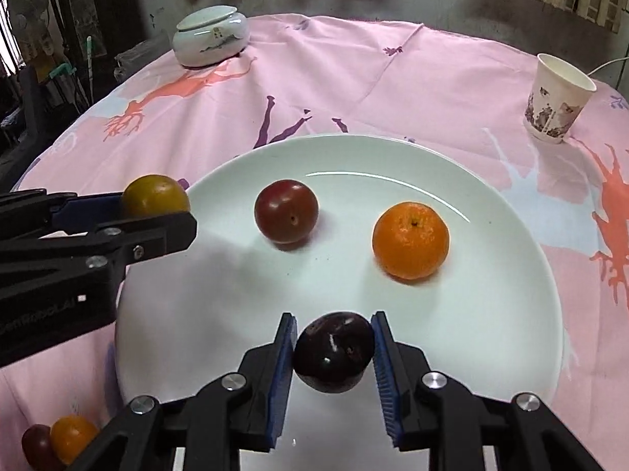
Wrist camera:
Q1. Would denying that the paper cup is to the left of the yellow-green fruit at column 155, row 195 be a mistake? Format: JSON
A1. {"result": "no"}

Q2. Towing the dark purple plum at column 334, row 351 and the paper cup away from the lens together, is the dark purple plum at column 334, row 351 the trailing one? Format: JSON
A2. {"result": "yes"}

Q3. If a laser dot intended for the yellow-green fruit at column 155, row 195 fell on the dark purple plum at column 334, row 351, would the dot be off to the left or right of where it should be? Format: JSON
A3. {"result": "right"}

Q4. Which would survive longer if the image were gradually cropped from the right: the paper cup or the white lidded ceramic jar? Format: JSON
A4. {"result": "the white lidded ceramic jar"}

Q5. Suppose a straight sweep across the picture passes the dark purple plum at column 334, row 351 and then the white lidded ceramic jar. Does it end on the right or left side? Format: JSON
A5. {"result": "left"}

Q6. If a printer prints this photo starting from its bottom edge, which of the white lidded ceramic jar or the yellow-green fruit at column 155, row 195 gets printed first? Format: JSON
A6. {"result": "the yellow-green fruit"}

